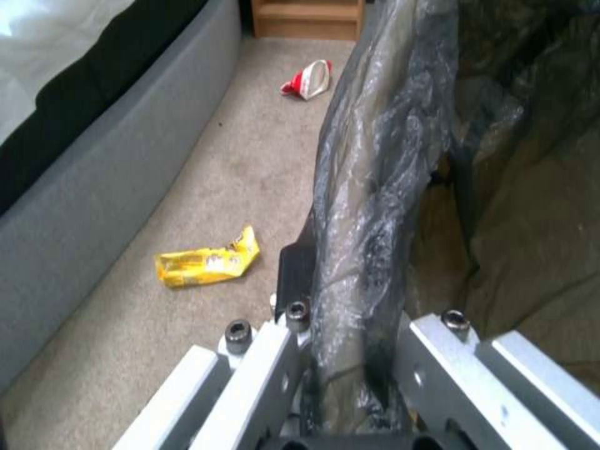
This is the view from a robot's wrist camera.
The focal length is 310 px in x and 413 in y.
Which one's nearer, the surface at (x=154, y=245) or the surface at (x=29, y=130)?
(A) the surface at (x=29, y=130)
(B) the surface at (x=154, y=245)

(A)

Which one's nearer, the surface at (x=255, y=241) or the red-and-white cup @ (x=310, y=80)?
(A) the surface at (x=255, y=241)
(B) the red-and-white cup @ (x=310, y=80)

(A)

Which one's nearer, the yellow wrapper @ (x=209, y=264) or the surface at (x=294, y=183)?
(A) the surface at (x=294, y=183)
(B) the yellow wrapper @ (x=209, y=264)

(B)

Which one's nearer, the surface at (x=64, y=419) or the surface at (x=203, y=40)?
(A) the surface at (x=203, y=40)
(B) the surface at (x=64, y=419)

(B)

